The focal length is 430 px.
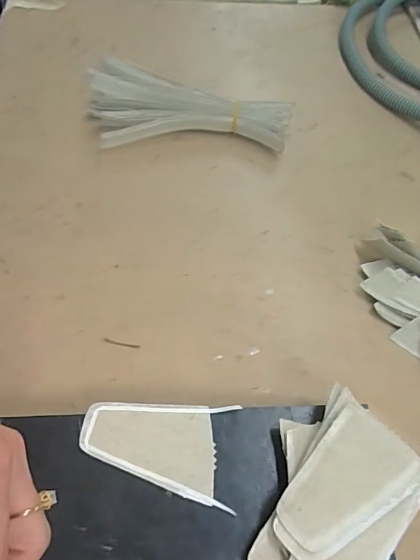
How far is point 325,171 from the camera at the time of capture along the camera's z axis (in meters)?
0.424

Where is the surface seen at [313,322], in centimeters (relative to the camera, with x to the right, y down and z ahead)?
(8.5, 3.5, 34.6)

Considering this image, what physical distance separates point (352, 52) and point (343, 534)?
51.5 cm

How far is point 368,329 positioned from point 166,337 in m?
0.165

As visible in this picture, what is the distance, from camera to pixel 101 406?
28.3 cm

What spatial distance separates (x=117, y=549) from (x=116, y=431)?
6.5 cm

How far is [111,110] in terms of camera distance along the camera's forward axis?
43.4cm

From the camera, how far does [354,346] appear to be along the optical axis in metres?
0.336

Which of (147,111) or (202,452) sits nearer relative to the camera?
(202,452)

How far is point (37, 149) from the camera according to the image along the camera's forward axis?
435 millimetres

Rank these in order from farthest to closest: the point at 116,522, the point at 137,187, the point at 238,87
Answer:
the point at 238,87
the point at 137,187
the point at 116,522

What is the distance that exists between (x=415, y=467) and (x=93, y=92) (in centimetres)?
42.5

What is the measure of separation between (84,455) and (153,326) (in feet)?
0.354

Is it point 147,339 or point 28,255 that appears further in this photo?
point 28,255

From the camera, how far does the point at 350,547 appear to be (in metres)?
0.225

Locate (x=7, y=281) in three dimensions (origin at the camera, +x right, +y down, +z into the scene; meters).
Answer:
(-0.163, 0.002, 0.354)

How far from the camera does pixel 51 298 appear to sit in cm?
34.8

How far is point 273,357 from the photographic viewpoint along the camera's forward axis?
330mm

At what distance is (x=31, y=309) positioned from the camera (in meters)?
0.343

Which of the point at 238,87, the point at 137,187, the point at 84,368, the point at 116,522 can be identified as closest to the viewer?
the point at 116,522

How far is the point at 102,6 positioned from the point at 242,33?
6.87 inches

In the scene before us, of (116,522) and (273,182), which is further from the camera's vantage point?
(273,182)

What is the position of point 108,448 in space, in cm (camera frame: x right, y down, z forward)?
(-6.4, 10.6, 26.9)
